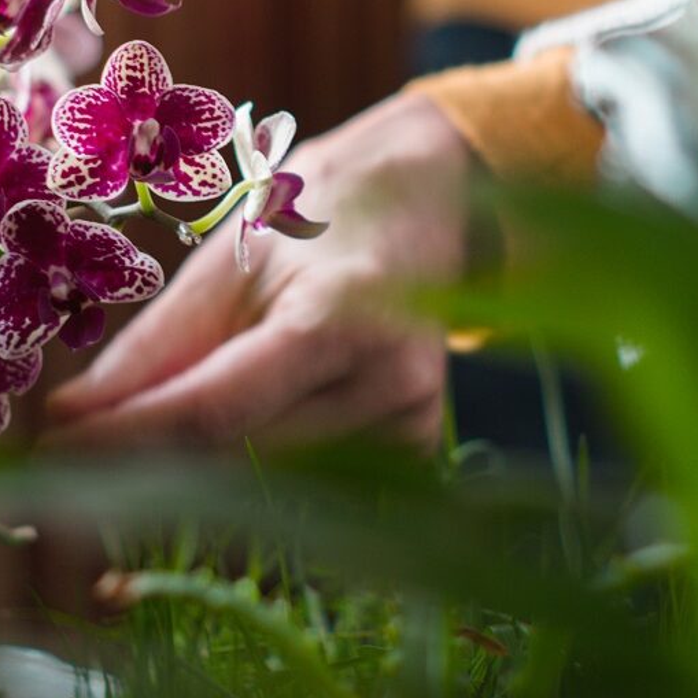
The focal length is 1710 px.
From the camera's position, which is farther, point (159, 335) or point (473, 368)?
point (473, 368)

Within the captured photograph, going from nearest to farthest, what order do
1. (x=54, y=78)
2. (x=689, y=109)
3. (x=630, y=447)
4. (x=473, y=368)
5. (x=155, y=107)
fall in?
(x=630, y=447) → (x=155, y=107) → (x=54, y=78) → (x=689, y=109) → (x=473, y=368)

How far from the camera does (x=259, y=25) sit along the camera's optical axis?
1.45 meters

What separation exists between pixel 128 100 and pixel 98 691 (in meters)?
0.17

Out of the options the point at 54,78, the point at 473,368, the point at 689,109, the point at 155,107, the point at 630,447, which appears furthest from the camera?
the point at 473,368

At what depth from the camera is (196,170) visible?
37cm

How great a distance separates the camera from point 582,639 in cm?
23

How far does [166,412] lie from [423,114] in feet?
0.57

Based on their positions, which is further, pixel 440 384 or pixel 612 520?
pixel 440 384

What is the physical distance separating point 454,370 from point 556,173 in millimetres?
645

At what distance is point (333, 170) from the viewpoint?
1.73ft

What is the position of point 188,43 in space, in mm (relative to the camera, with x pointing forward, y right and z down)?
(1418, -134, -256)

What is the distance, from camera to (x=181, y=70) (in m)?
1.41

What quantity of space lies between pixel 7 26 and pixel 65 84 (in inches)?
4.0

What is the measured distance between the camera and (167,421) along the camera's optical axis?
1.49 ft

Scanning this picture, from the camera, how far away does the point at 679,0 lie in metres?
0.57

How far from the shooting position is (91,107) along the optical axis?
0.36 metres

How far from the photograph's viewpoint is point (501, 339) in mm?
304

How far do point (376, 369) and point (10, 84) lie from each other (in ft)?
0.43

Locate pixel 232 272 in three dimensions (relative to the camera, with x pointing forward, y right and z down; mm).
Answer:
(503, -34, -23)

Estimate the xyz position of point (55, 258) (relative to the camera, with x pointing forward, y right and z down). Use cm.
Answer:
(36, -6, -2)

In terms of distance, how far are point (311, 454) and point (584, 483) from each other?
0.84 feet
